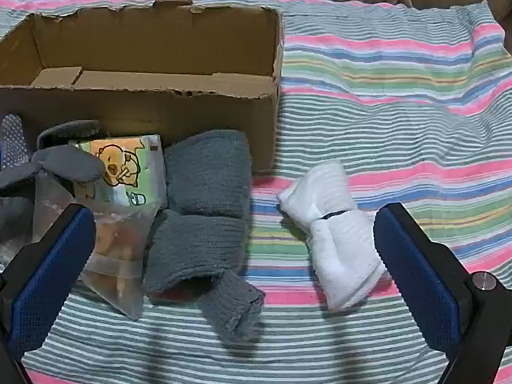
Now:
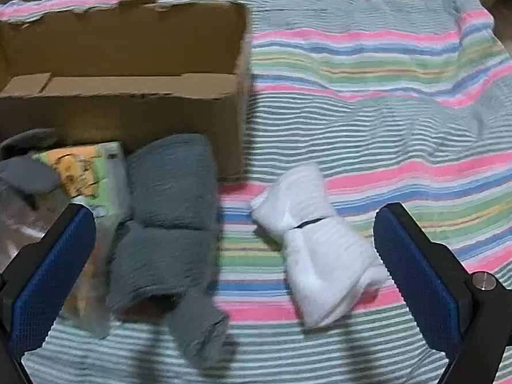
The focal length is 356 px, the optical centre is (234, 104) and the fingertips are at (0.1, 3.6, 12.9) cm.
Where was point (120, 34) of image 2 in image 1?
[154, 33]
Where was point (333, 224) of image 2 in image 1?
[354, 216]
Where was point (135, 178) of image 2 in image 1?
[172, 169]
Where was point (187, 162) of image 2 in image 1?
[225, 155]
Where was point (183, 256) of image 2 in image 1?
[221, 241]
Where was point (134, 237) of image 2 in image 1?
[172, 224]
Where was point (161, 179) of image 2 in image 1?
[200, 170]
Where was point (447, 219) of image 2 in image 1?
[453, 217]
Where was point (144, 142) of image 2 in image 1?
[183, 136]
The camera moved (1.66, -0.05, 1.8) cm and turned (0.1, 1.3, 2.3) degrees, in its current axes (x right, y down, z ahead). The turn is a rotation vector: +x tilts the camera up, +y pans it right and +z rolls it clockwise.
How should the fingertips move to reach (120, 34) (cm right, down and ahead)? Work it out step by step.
Same point in image 1: (154, 33)
Lens distortion: too large to triangulate
Estimated depth ≈ 29.6 cm
Right of the camera ≈ -10.0 cm
Down from the camera ≈ -6.1 cm
From the fingertips = (right, down, depth) − fingertips = (-10.0, -6.1, 29.6) − (0.1, 3.6, 12.9) = (-10.1, -9.7, 16.7) cm
Between the fingers? no
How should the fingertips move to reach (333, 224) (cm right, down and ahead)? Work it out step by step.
Same point in image 1: (354, 216)
Lens distortion: too large to triangulate
Estimated depth ≈ 18.1 cm
Right of the camera ≈ 5.4 cm
Down from the camera ≈ 6.5 cm
From the fingertips = (right, down, depth) − fingertips = (5.4, 6.5, 18.1) − (0.1, 3.6, 12.9) = (5.3, 2.9, 5.2) cm
Between the fingers? no
